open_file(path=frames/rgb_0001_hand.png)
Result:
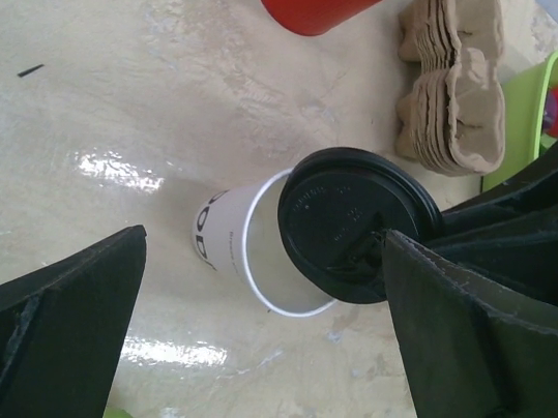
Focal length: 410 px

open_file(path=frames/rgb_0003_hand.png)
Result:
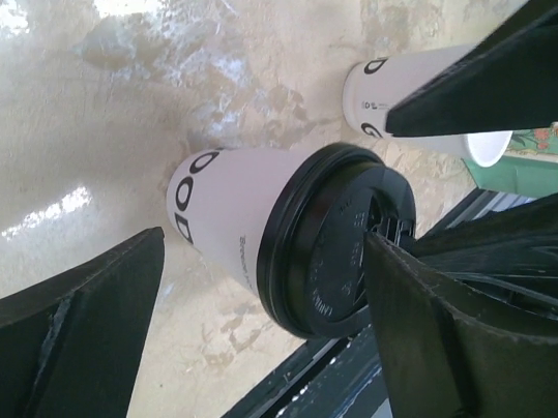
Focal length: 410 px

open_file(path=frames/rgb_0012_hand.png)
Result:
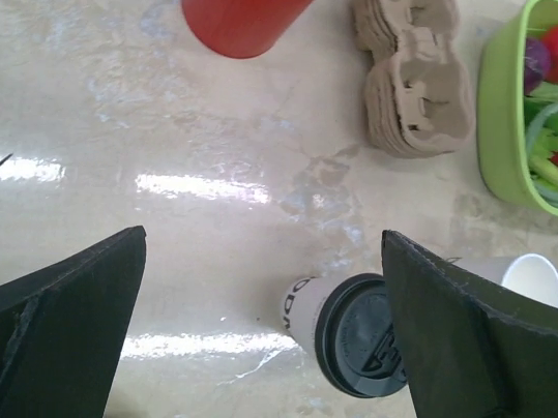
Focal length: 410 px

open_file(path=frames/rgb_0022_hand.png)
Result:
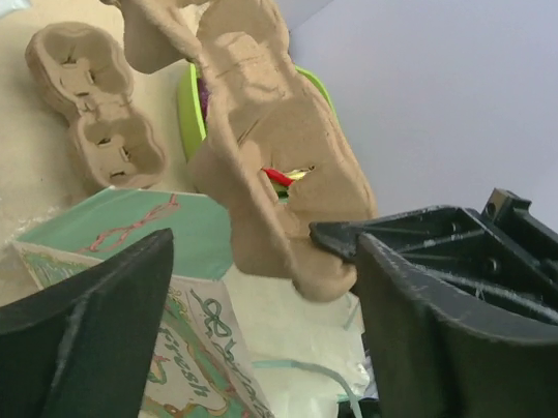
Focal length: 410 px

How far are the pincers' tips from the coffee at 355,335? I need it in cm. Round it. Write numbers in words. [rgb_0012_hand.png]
Eighteen centimetres.

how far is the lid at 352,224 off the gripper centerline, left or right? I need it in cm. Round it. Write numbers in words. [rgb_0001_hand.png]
Right four centimetres.

